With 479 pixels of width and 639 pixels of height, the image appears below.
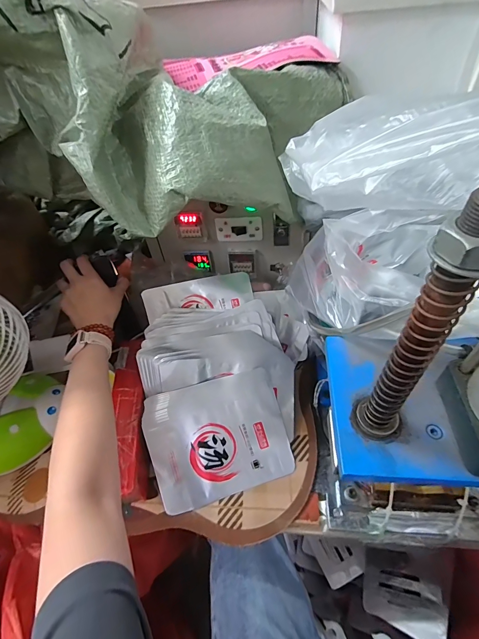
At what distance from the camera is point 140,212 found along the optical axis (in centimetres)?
32.4

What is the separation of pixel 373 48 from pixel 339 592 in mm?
878

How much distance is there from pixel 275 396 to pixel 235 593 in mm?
268

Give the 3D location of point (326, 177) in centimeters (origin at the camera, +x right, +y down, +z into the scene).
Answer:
(4.5, -7.4, 16.8)

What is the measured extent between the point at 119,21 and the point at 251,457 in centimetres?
50.9

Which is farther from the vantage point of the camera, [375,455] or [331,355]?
[331,355]

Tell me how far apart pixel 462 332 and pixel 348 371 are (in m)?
0.090

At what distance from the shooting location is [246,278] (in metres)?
0.525

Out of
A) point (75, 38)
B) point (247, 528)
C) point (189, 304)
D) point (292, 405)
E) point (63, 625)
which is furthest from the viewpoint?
point (189, 304)

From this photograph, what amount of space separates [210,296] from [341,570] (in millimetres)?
585

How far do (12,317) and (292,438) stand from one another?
0.391 m

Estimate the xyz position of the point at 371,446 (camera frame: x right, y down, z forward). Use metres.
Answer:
(0.097, 0.093, 0.236)

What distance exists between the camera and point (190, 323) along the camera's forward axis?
50.6 cm

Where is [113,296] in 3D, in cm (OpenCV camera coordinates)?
(-18.9, -3.4, 48.4)

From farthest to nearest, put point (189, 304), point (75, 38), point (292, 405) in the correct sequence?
point (189, 304) > point (292, 405) > point (75, 38)

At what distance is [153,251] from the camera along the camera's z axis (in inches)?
22.94

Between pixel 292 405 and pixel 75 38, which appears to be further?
pixel 292 405

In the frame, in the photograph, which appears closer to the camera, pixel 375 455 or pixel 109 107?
pixel 375 455

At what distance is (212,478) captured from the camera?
1.408 feet

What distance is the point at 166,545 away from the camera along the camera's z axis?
556mm

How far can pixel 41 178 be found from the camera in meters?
0.402

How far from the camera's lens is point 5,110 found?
317mm

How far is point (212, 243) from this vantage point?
55.1cm
